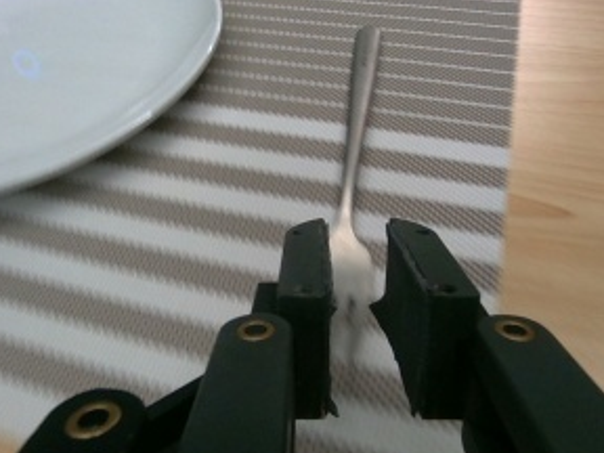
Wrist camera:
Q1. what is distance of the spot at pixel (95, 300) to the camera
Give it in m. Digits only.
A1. 0.159

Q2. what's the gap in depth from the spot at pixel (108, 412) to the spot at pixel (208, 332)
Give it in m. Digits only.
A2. 0.088

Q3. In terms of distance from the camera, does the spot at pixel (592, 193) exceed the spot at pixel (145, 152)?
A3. No.

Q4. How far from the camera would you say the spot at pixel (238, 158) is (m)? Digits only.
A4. 0.193

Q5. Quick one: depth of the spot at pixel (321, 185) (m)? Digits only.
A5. 0.180

